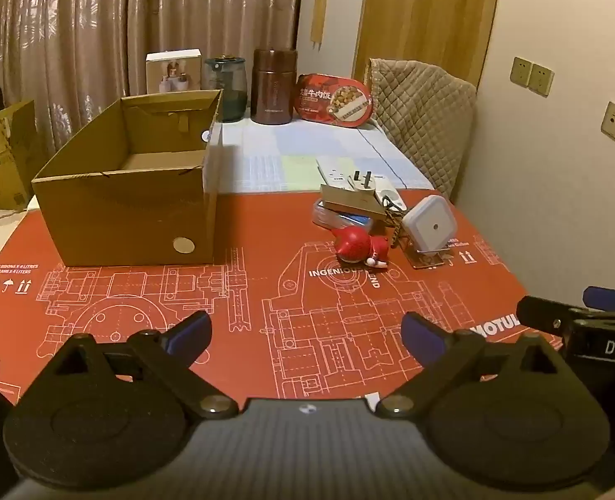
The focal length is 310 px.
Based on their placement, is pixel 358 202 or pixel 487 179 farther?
pixel 487 179

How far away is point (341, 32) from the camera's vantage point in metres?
0.830

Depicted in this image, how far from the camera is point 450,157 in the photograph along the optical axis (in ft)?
3.207

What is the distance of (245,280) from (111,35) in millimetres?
1644

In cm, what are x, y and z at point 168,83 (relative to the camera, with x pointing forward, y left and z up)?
(59.7, 32.5, 38.4)

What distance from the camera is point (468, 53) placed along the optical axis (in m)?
0.805

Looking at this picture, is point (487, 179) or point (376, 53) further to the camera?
point (487, 179)

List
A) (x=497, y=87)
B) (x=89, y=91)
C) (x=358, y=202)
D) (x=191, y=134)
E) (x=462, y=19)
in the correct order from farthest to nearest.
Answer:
(x=89, y=91) > (x=497, y=87) > (x=462, y=19) > (x=191, y=134) > (x=358, y=202)

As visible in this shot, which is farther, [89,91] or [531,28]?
[89,91]

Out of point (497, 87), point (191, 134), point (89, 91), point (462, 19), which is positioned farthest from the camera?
point (89, 91)

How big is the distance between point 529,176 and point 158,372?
1060 millimetres

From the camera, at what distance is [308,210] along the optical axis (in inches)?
18.51

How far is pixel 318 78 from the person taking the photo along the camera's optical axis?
0.720 meters

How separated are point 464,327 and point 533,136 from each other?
2.613ft

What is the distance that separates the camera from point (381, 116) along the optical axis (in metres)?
0.842

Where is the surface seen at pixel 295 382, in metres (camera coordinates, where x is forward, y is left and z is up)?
(0.263, 0.010, -0.119)

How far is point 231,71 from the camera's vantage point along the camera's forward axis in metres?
0.647

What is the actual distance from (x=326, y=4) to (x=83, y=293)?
1189 mm

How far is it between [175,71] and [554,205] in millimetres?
1086

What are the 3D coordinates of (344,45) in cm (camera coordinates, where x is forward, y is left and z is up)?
(82.0, -11.8, 63.9)

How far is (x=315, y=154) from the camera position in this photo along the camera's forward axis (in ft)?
2.044

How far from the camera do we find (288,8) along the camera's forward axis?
123.1cm

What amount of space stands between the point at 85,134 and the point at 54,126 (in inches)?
61.14
